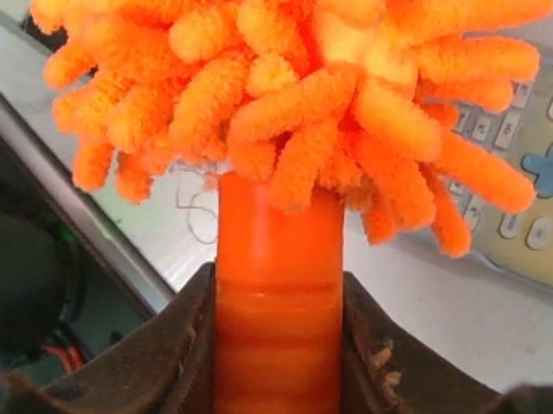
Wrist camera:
Question: Measure the straight-line distance from the surface at [69, 130] to the surface at [328, 36]. Measure in cm. Digits only.
Answer: 4.6

Question: The surface at [195, 64] further away than the surface at [44, 345]? Write 1 for yes and 0 for no.
Answer: 0

Question: Estimate, in the real 3D scene, the distance from the surface at [127, 37] to the surface at [105, 172]. Measure in cm. Digits only.
Answer: 2.9

Question: Work out how far the surface at [328, 36] is from the camera's viewpoint. Measure in cm. Digits only.
Answer: 9.8

Question: So how far away from us is the surface at [105, 172] in this picture, in cm? Digits only.
Answer: 11.6

Question: Quick check: how far is the surface at [391, 85] from the surface at [44, 345], in cm? Digits only.
Answer: 21.7

